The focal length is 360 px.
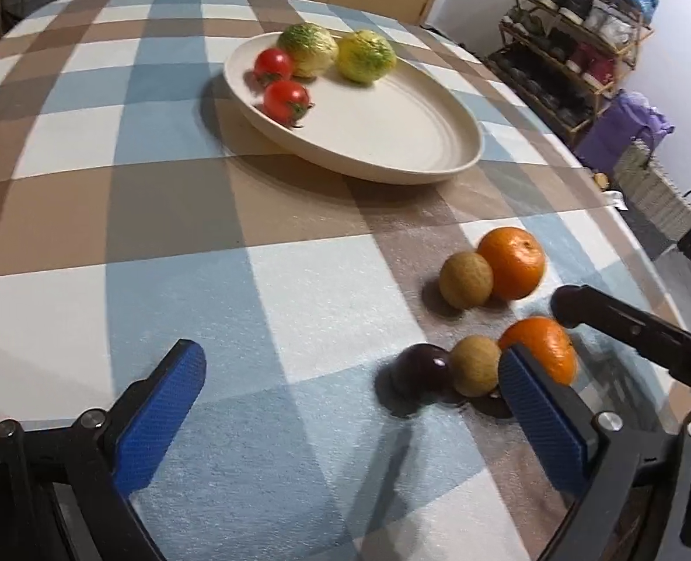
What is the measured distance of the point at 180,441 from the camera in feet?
0.350

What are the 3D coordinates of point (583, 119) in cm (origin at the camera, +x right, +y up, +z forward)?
(106.4, 68.4, 121.3)

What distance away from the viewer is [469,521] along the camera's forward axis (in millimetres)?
117

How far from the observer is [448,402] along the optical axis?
0.147 metres

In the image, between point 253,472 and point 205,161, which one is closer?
point 253,472

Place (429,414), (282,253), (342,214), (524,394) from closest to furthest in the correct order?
(524,394)
(429,414)
(282,253)
(342,214)

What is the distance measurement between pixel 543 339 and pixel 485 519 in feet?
0.270

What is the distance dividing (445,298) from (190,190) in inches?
5.45

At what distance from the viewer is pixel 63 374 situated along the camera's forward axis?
101 millimetres

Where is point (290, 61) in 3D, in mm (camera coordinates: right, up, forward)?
(-41, 160, 227)

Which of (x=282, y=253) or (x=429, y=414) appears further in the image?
(x=282, y=253)

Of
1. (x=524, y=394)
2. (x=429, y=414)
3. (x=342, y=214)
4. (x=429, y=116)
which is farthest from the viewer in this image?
(x=429, y=116)

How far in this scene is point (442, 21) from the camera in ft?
6.654

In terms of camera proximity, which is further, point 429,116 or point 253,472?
point 429,116

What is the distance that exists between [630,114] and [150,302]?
1.540 meters

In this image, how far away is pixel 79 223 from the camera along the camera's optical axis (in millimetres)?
134

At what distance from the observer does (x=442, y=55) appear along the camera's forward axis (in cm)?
44.1

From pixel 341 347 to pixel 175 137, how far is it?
0.153 m

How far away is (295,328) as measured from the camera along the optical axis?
14.6 centimetres

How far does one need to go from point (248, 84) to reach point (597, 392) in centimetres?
31.4

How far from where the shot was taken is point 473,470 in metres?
0.132

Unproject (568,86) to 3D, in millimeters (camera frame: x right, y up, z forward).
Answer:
(1094, 913, 1304)

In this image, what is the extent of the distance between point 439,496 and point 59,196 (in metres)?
0.222
